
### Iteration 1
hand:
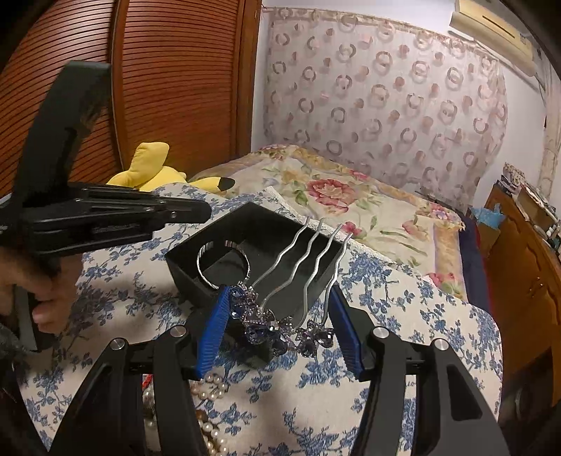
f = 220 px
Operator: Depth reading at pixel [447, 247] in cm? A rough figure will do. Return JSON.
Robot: {"estimate_cm": 76}
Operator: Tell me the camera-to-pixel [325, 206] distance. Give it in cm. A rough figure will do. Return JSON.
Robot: {"estimate_cm": 92}

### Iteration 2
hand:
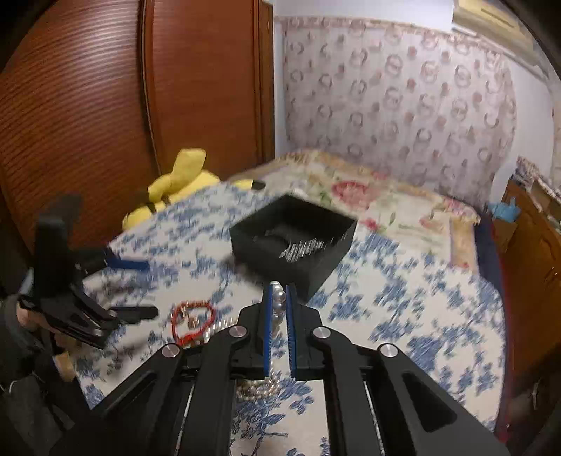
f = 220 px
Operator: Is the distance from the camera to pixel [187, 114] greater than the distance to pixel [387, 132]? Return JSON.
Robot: {"estimate": false}
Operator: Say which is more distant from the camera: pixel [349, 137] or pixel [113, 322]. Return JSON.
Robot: {"estimate": "pixel [349, 137]"}
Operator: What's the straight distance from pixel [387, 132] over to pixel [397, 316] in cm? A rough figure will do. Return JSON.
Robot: {"estimate_cm": 192}
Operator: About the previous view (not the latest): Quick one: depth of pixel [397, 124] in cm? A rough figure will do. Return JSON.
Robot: {"estimate_cm": 145}
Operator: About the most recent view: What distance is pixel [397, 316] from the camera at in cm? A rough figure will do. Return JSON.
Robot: {"estimate_cm": 23}

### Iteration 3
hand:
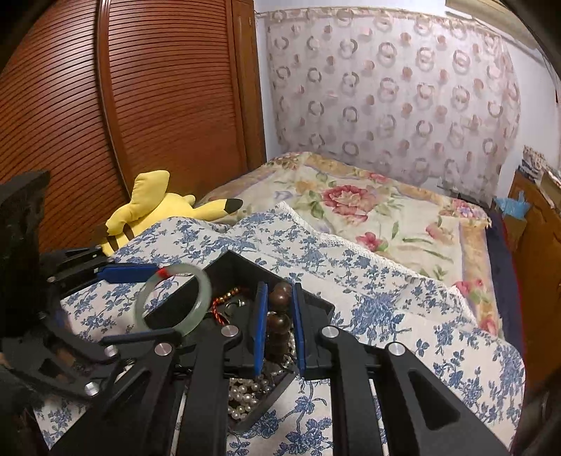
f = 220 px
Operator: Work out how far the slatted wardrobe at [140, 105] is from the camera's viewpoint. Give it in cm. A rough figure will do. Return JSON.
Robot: {"estimate_cm": 59}
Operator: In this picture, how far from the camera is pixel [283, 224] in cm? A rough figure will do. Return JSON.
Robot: {"estimate_cm": 70}
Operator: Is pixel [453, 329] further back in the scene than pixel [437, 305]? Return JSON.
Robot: {"estimate": false}

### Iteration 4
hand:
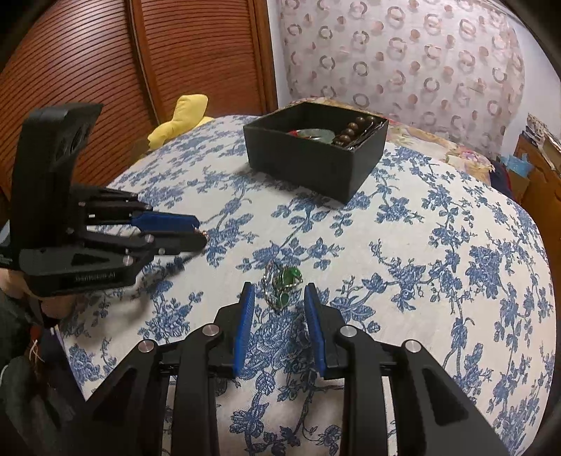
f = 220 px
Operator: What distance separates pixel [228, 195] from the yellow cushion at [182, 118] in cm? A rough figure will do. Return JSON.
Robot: {"estimate_cm": 51}
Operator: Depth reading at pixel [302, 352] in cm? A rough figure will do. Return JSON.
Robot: {"estimate_cm": 12}
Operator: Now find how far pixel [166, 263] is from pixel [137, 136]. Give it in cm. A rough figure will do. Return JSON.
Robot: {"estimate_cm": 82}
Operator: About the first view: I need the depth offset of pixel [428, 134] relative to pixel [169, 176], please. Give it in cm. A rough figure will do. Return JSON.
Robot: {"estimate_cm": 75}
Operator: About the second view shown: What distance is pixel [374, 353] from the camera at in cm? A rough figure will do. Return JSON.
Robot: {"estimate_cm": 7}
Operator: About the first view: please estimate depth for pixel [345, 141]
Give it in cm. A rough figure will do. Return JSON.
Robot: {"estimate_cm": 177}
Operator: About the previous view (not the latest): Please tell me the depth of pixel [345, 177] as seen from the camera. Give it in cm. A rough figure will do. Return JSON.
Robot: {"estimate_cm": 113}
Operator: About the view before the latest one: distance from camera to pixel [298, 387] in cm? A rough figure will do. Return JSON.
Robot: {"estimate_cm": 16}
